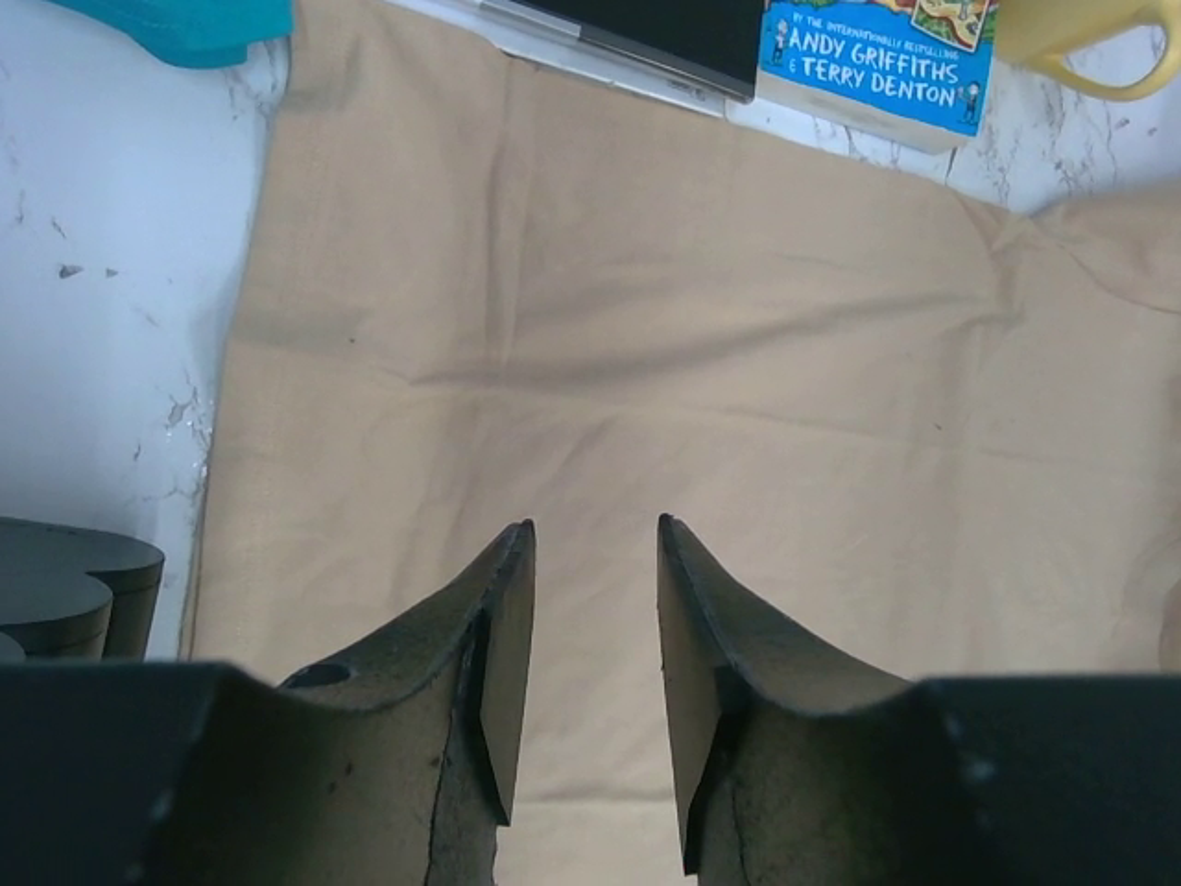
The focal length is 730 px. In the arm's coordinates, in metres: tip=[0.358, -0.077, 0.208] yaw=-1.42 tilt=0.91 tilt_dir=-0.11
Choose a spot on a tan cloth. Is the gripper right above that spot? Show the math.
Tan cloth: pixel (556, 299)
Spot straight below the gripper: (470, 482)
Error right in the image ≈ 0.041 m
Error up in the image ≈ 0.085 m
Image right, in the arm's axes = (cos(yaw), sin(yaw)) = (cos(-1.42), sin(-1.42)) = (0.150, -0.989)
Image up, in the arm's axes = (-sin(yaw), cos(yaw)) = (0.989, 0.150)
Move = error right × image right + error up × image up = 0.041 × (0.150, -0.989) + 0.085 × (0.989, 0.150) = (0.090, -0.028) m
Target = tip + move = (0.358, -0.077) + (0.090, -0.028) = (0.448, -0.105) m
Length of the move = √(0.090² + (-0.028)²) = 0.094 m
Lined up (within 0.02 m)? 0.094 ≥ 0.02, so no
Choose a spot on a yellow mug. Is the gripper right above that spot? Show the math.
Yellow mug: pixel (1039, 32)
Spot straight below the gripper: (470, 482)
Error right in the image ≈ 0.293 m
Error up in the image ≈ 0.231 m
Image right, in the arm's axes = (cos(yaw), sin(yaw)) = (cos(-1.42), sin(-1.42)) = (0.150, -0.989)
Image up, in the arm's axes = (-sin(yaw), cos(yaw)) = (0.989, 0.150)
Move = error right × image right + error up × image up = 0.293 × (0.150, -0.989) + 0.231 × (0.989, 0.150) = (0.272, -0.255) m
Target = tip + move = (0.358, -0.077) + (0.272, -0.255) = (0.630, -0.332) m
Length of the move = √(0.272² + (-0.255)²) = 0.373 m
Lined up (within 0.02 m)? 0.373 ≥ 0.02, so no
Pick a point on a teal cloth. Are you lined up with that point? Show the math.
Teal cloth: pixel (181, 32)
Spot straight below the gripper: (470, 482)
Error right in the image ≈ -0.107 m
Error up in the image ≈ 0.166 m
Image right, in the arm's axes = (cos(yaw), sin(yaw)) = (cos(-1.42), sin(-1.42)) = (0.150, -0.989)
Image up, in the arm's axes = (-sin(yaw), cos(yaw)) = (0.989, 0.150)
Move = error right × image right + error up × image up = -0.107 × (0.150, -0.989) + 0.166 × (0.989, 0.150) = (0.148, 0.131) m
Target = tip + move = (0.358, -0.077) + (0.148, 0.131) = (0.506, 0.054) m
Length of the move = √(0.148² + 0.131²) = 0.198 m
Lined up (within 0.02 m)? 0.198 ≥ 0.02, so no
